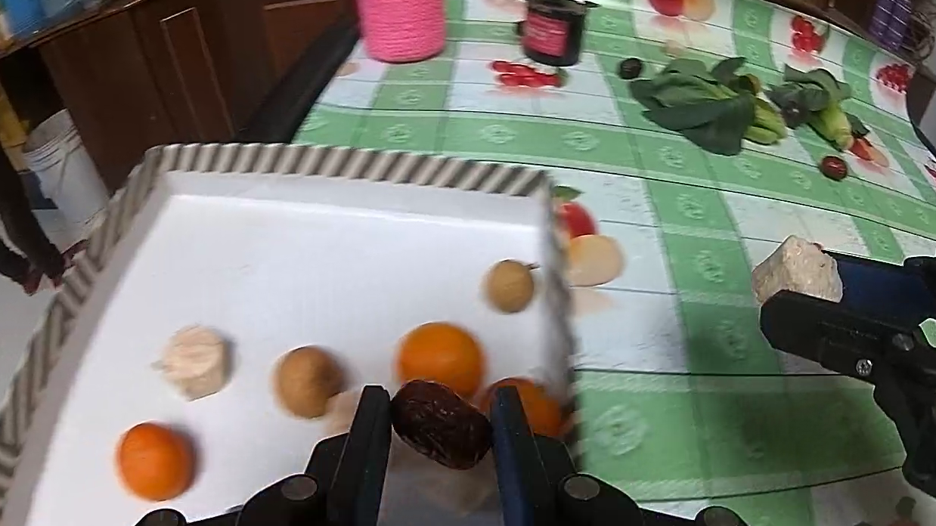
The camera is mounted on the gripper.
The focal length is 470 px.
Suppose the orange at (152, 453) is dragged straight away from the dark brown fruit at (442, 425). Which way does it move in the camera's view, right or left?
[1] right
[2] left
2
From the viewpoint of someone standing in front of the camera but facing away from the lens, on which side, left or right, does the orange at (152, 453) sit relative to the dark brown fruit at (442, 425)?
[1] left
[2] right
1
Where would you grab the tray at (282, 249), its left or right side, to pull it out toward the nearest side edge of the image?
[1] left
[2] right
1
